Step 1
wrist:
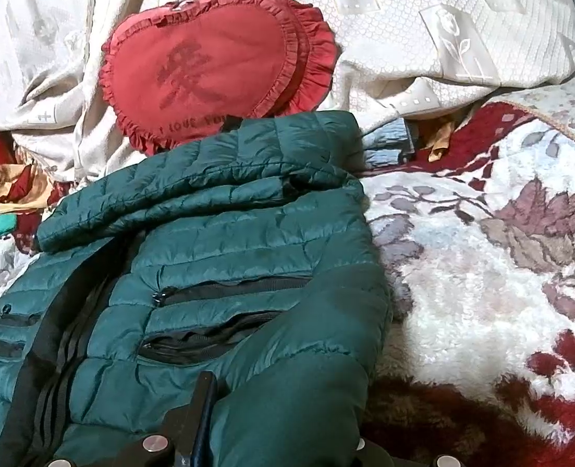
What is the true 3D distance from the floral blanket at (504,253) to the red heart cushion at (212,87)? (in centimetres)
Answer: 48.0 cm
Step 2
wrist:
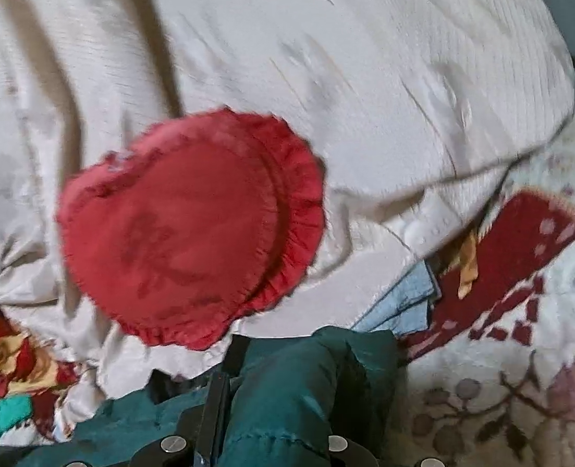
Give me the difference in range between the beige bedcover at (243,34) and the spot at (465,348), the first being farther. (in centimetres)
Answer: 19.5 cm
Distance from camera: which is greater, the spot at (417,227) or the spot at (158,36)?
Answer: the spot at (158,36)
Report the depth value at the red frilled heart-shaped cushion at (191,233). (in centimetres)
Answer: 42.2 cm
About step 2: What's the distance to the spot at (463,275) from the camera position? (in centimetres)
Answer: 36.4 cm
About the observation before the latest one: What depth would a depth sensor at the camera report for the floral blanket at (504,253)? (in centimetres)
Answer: 20.7 cm
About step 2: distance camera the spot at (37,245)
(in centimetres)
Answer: 58.8 cm
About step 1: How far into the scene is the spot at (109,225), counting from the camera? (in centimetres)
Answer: 29.9 cm
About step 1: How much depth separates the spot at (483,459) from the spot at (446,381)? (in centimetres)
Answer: 3.8 cm
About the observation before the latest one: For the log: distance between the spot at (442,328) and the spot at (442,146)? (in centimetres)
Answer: 36.4 cm
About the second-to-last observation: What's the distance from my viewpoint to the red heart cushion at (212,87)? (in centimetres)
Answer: 49.6 cm
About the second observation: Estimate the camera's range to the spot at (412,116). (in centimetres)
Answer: 42.3 cm
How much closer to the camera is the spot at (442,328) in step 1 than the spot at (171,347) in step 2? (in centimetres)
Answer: 31.5 cm
